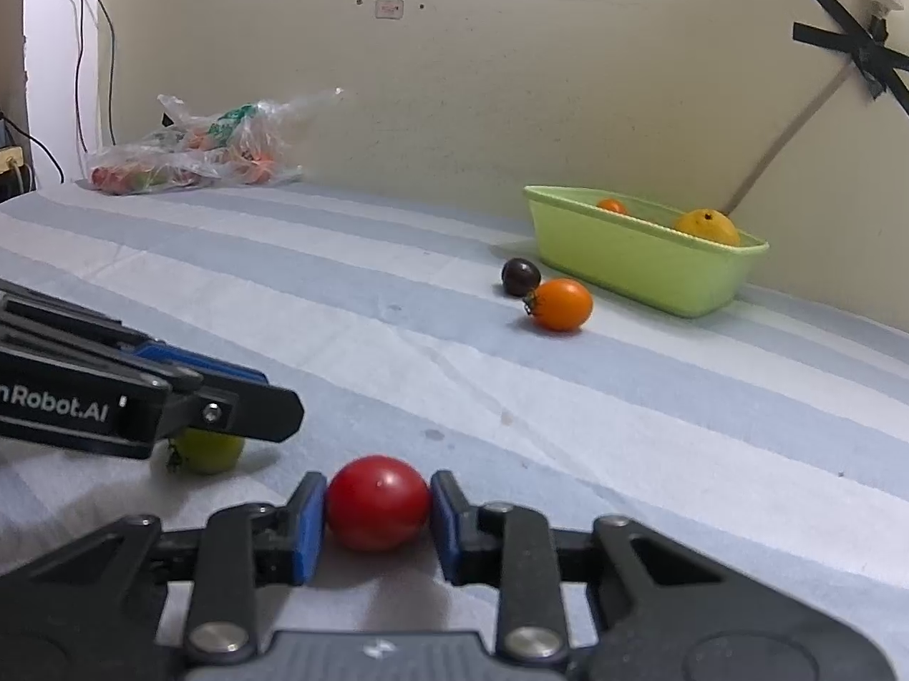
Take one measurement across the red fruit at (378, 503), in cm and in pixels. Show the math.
Physical size ≈ 2.5 cm
Opposite edges: (378, 455), (378, 551)
Size in the image = 551 - 455 = 96 px
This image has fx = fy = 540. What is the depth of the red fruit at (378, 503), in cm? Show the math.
Depth = focal length × physical size / size in the image = 540 × 2.5 / 96 = 14.1 cm
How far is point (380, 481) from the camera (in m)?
0.13
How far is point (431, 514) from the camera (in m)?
0.14
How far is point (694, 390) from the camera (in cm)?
22.8
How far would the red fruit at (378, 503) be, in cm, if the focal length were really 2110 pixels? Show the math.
Depth = focal length × physical size / size in the image = 2110 × 2.5 / 96 = 54.9 cm
